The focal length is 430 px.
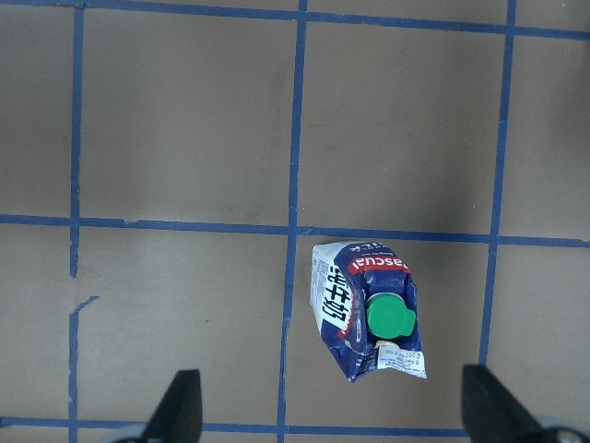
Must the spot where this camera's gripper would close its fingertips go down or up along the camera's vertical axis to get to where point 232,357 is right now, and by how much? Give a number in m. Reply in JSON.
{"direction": "down", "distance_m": 0.101}

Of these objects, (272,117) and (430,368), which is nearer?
(272,117)

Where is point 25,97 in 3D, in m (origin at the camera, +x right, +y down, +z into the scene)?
(-0.297, -0.136, 0.466)

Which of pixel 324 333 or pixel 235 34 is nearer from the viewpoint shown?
pixel 324 333

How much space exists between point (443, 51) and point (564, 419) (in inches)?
18.41

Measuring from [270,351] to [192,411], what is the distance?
38.0cm

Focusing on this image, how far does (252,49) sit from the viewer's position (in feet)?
1.548

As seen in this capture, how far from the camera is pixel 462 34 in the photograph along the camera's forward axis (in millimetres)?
480

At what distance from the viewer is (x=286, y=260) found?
1.621 feet

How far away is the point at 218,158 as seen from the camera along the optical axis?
0.481 m

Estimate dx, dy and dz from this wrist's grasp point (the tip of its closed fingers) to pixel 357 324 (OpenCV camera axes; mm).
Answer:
(34, 20, 164)

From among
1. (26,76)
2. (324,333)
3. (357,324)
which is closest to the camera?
(357,324)

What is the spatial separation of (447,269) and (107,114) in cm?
42.3

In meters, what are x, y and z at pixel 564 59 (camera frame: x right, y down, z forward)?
(0.306, -0.185, 0.488)

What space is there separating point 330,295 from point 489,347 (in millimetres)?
252

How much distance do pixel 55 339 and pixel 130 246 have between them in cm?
13.8

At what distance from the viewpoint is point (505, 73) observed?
19.14 inches

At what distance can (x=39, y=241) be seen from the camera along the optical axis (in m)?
0.480

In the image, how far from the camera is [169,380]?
0.500m

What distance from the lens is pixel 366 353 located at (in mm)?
305

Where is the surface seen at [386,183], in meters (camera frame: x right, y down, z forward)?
(0.103, -0.044, 0.491)

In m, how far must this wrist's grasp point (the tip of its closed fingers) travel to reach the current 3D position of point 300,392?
0.377

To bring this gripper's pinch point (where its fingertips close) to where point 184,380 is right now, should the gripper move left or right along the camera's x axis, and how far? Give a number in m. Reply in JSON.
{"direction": "left", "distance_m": 0.047}

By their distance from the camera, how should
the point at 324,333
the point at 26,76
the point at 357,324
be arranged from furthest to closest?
the point at 26,76 → the point at 324,333 → the point at 357,324

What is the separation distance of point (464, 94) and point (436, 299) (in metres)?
0.238

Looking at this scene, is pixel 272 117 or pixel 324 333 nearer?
pixel 324 333

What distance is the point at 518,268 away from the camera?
0.506m
